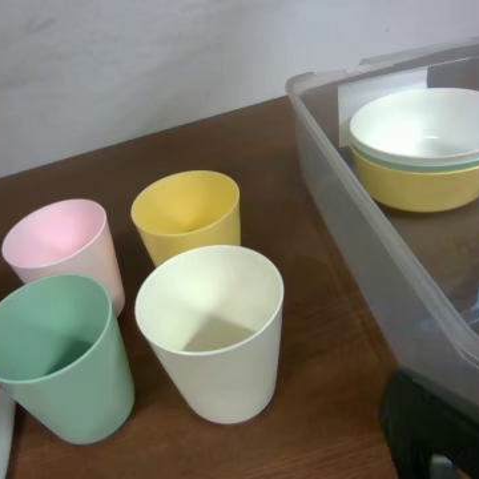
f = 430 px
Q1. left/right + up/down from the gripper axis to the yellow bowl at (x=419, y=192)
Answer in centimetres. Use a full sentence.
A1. The alignment correction needed for the yellow bowl at (x=419, y=192) in the gripper's frame is 18.0 centimetres to the right and 3.7 centimetres down.

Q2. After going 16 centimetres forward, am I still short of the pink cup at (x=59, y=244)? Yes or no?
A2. yes

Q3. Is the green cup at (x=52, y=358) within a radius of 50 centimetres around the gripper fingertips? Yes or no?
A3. yes

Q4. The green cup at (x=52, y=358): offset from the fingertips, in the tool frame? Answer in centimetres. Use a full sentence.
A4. Using the gripper's own axes, the move from the fingertips to the green cup at (x=52, y=358) is 8.6 centimetres to the left, 12.7 centimetres down and 15.4 centimetres forward.

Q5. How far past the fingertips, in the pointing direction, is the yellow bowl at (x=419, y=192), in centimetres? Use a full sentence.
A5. The gripper's remaining advance to be level with the yellow bowl at (x=419, y=192) is 23.6 centimetres.

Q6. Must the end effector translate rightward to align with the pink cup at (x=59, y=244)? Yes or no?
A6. no

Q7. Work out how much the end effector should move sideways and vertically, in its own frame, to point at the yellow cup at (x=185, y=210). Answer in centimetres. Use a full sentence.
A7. The sideways and vertical offset from the gripper's axis to the yellow cup at (x=185, y=210) is 0.4 centimetres to the right and 5.5 centimetres down.

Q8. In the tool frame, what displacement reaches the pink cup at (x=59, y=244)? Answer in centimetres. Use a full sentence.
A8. In the end effector's own frame, reaching the pink cup at (x=59, y=244) takes a move of 9.6 centimetres to the left, 8.0 centimetres down and 23.4 centimetres forward.

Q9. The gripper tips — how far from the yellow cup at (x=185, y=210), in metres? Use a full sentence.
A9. The distance from the fingertips to the yellow cup at (x=185, y=210) is 0.248 metres.

